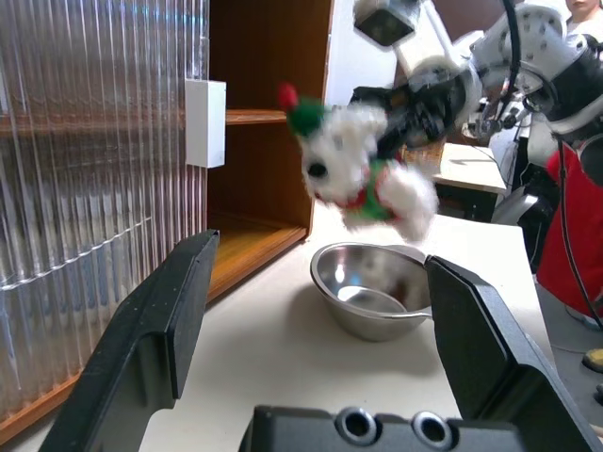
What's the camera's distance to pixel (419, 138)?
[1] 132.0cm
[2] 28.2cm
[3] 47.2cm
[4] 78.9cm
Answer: 2
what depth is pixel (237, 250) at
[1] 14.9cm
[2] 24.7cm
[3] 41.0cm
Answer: 3
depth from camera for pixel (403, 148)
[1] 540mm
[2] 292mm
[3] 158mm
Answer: 2
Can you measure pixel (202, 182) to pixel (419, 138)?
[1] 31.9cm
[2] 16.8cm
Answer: 2
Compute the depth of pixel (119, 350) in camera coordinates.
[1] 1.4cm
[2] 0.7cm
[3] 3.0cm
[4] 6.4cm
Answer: 4
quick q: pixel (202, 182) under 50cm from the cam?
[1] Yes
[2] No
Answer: 1
